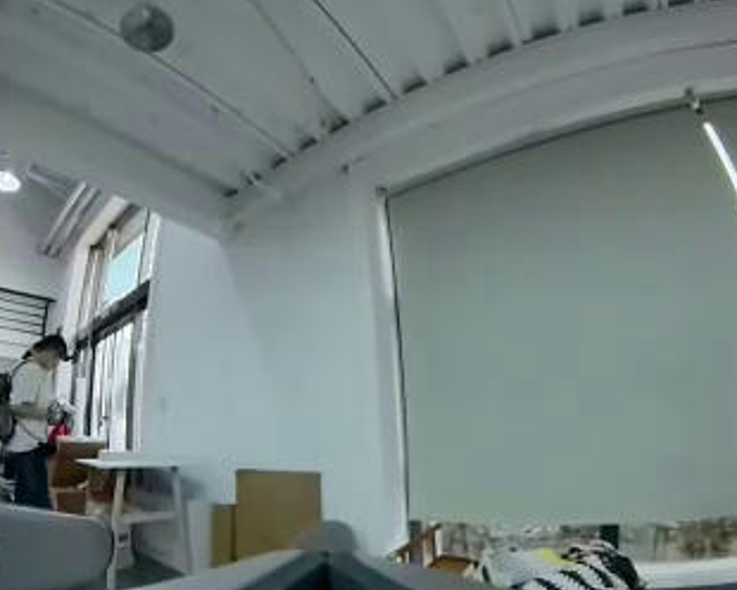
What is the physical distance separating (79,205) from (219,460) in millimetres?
5417

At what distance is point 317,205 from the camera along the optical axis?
7.128 ft

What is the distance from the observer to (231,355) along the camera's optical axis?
2.195 meters

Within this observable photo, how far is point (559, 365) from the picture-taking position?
1430 millimetres

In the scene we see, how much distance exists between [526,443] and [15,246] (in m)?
8.202

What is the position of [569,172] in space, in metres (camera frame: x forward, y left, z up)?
(1.648, -0.954, 0.609)

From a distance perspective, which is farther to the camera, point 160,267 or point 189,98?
point 160,267

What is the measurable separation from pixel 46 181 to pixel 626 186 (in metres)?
7.311

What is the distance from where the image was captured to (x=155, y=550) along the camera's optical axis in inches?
69.90

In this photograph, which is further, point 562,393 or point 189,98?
point 189,98

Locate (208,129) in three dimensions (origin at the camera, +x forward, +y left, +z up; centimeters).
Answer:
(197.1, 90.7, 100.9)

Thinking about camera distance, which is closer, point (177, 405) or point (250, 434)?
point (250, 434)

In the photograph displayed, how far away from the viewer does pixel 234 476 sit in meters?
1.882

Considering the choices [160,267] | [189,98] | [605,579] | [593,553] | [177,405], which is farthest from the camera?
[160,267]

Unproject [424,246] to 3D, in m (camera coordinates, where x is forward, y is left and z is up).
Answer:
(1.948, -0.297, 0.262)

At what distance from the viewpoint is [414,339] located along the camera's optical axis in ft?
5.955

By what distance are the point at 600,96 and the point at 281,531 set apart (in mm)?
2711

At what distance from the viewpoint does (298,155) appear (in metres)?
2.246

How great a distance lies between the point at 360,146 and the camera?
200.1cm

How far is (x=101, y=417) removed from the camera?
3.773 metres

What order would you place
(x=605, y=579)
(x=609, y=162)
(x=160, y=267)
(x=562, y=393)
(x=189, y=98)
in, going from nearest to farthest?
1. (x=605, y=579)
2. (x=562, y=393)
3. (x=609, y=162)
4. (x=189, y=98)
5. (x=160, y=267)

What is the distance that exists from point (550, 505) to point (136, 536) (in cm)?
272.8

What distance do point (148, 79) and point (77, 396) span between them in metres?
5.170
